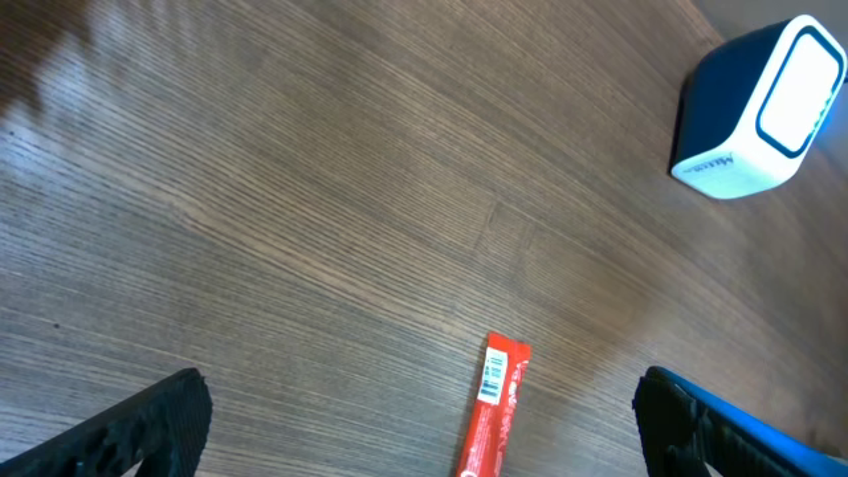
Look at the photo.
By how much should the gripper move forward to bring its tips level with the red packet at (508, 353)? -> roughly 15.1 centimetres
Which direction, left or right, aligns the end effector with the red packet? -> right
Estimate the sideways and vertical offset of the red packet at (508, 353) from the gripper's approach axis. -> right 5.5 centimetres and down 12.0 centimetres
